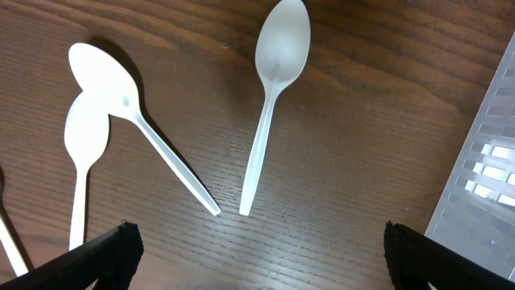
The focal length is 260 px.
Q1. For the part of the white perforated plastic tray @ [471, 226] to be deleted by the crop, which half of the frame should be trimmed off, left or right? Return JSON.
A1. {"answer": "right"}

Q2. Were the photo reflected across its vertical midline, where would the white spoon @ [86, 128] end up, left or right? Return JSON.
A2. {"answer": "right"}

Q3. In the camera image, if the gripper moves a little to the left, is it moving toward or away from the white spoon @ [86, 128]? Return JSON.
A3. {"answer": "toward"}

